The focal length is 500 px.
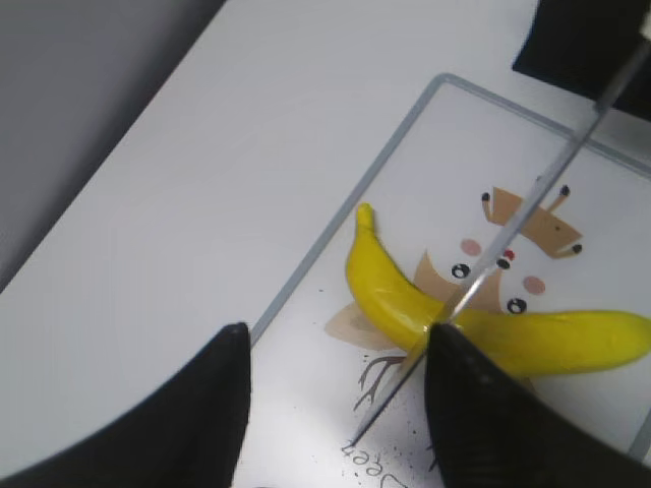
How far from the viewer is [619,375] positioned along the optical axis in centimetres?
29.2

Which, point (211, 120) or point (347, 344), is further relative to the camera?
point (211, 120)

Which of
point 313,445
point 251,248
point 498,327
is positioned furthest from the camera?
point 251,248

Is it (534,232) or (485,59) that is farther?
(485,59)

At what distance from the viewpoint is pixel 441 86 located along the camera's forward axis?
368 millimetres

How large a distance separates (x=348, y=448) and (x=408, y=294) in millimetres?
99

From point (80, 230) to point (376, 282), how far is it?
0.230 m

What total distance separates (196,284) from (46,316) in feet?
0.366

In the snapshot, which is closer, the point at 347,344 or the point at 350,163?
the point at 347,344

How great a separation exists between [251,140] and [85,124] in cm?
12.2

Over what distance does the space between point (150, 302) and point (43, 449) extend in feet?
0.375

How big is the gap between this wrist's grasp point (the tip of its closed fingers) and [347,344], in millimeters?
202

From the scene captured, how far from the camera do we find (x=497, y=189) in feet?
1.103

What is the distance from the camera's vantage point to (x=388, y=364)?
0.310 meters

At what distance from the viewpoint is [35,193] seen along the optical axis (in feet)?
1.190

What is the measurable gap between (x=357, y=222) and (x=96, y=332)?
197mm

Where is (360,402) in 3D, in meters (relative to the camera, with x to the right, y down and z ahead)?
(0.020, 0.106, 0.306)

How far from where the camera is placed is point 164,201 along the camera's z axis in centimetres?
37.4

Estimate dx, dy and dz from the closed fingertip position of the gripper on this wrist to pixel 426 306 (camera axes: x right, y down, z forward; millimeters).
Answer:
(55, 13, 168)

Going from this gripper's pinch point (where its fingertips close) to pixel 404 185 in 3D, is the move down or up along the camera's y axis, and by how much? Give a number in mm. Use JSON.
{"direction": "up", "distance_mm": 62}

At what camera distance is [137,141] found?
1.292 feet

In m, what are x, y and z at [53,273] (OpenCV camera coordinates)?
(-0.201, 0.033, 0.368)

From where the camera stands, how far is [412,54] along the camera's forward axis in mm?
383

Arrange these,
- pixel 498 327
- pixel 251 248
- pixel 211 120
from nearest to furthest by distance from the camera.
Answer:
pixel 498 327 → pixel 251 248 → pixel 211 120

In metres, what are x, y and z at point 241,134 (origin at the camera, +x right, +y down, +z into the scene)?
(-0.067, -0.072, 0.383)

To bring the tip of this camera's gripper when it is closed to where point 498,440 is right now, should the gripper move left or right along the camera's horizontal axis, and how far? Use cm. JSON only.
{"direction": "right", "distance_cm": 2.4}

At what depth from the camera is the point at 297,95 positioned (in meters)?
0.386
